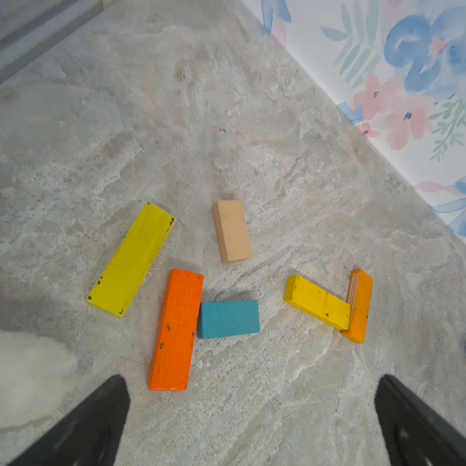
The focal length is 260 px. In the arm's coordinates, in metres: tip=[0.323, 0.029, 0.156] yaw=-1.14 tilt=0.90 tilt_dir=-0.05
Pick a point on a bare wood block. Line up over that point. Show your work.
Bare wood block: pixel (229, 214)
Where the gripper would land: (167, 351)
Error right in the picture ≈ 0.049 m
Error up in the picture ≈ 0.119 m
Picture right, in the arm's axes = (cos(yaw), sin(yaw)) = (cos(-1.14), sin(-1.14)) = (0.418, -0.909)
Picture up, in the arm's axes = (-sin(yaw), cos(yaw)) = (0.909, 0.418)
Move = error right × picture right + error up × picture up = 0.049 × (0.418, -0.909) + 0.119 × (0.909, 0.418) = (0.129, 0.005) m
New position = tip + move = (0.323, 0.029) + (0.129, 0.005) = (0.452, 0.034) m
Length of the move = √(0.129² + 0.005²) = 0.129 m
Lined up already (within 0.02 m)? 0.129 ≥ 0.02, so no
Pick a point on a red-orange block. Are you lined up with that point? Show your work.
Red-orange block: pixel (169, 364)
Where the gripper would land: (167, 351)
Error right in the picture ≈ 0.003 m
Error up in the picture ≈ -0.009 m
Picture right, in the arm's axes = (cos(yaw), sin(yaw)) = (cos(-1.14), sin(-1.14)) = (0.418, -0.909)
Picture up, in the arm's axes = (-sin(yaw), cos(yaw)) = (0.909, 0.418)
Move = error right × picture right + error up × picture up = 0.003 × (0.418, -0.909) + (-0.009) × (0.909, 0.418) = (-0.007, -0.006) m
New position = tip + move = (0.323, 0.029) + (-0.007, -0.006) = (0.316, 0.023) m
Length of the move = √((-0.007)² + (-0.006)²) = 0.009 m
Lined up (within 0.02 m)? 0.009 < 0.02, so yes
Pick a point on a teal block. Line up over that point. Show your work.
Teal block: pixel (226, 319)
Where the gripper would land: (167, 351)
Error right in the picture ≈ 0.050 m
Error up in the picture ≈ 0.023 m
Picture right, in the arm's axes = (cos(yaw), sin(yaw)) = (cos(-1.14), sin(-1.14)) = (0.418, -0.909)
Picture up, in the arm's axes = (-sin(yaw), cos(yaw)) = (0.909, 0.418)
Move = error right × picture right + error up × picture up = 0.050 × (0.418, -0.909) + 0.023 × (0.909, 0.418) = (0.042, -0.036) m
New position = tip + move = (0.323, 0.029) + (0.042, -0.036) = (0.365, -0.007) m
Length of the move = √(0.042² + (-0.036)²) = 0.055 m
Lined up already (within 0.02 m)? 0.055 ≥ 0.02, so no
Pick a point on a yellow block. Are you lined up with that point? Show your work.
Yellow block: pixel (115, 288)
Where the gripper would land: (167, 351)
Error right in the picture ≈ -0.044 m
Error up in the picture ≈ 0.044 m
Picture right, in the arm's axes = (cos(yaw), sin(yaw)) = (cos(-1.14), sin(-1.14)) = (0.418, -0.909)
Picture up, in the arm's axes = (-sin(yaw), cos(yaw)) = (0.909, 0.418)
Move = error right × picture right + error up × picture up = -0.044 × (0.418, -0.909) + 0.044 × (0.909, 0.418) = (0.022, 0.058) m
New position = tip + move = (0.323, 0.029) + (0.022, 0.058) = (0.345, 0.087) m
Length of the move = √(0.022² + 0.058²) = 0.062 m
Lined up (within 0.02 m)? 0.062 ≥ 0.02, so no
